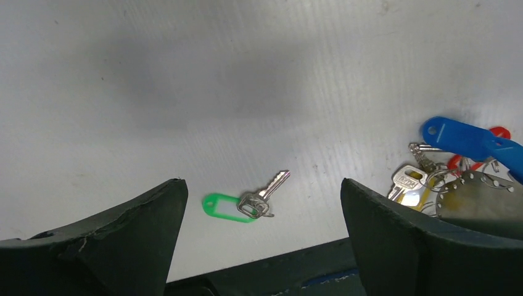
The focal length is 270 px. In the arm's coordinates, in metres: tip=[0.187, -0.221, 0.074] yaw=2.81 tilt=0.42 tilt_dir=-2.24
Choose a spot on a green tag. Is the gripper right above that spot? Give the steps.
Green tag: at (220, 203)
Going straight down, the gripper lands at: (252, 144)
Offset right in the picture ≈ -0.027 m
Offset up in the picture ≈ -0.056 m
Picture right, in the arm's axes = (cos(yaw), sin(yaw)) = (cos(2.81), sin(2.81)) = (-0.946, 0.326)
Picture up, in the arm's axes = (-sin(yaw), cos(yaw)) = (-0.326, -0.946)
Move = offset right × picture right + offset up × picture up = -0.027 × (-0.946, 0.326) + (-0.056) × (-0.326, -0.946) = (0.044, 0.044) m
Target = tip + move = (0.187, -0.221) + (0.044, 0.044) = (0.231, -0.177) m
Length of the move = √(0.044² + 0.044²) = 0.062 m
Lined up (within 0.02 m)? 0.062 ≥ 0.02, so no
